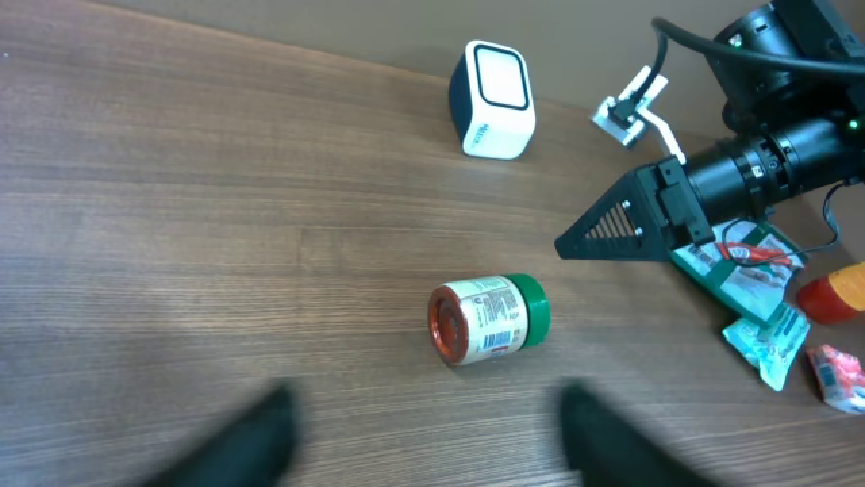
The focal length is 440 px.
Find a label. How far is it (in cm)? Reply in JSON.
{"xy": [493, 310], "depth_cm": 33.7}
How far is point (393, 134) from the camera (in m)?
0.515
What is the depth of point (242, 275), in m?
0.351
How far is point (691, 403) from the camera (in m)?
0.447
